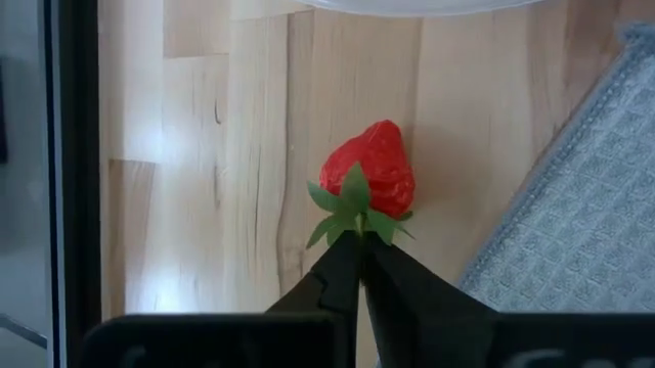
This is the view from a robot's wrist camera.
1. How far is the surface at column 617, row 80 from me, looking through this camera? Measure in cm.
roughly 9.7 cm
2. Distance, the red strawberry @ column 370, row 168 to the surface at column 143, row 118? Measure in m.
roughly 0.141 m
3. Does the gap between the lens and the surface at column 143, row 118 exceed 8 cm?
yes
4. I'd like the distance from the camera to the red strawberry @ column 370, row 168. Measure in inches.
roughly 4.4 in
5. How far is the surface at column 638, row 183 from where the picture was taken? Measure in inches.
roughly 3.8 in
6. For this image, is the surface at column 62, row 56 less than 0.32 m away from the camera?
yes
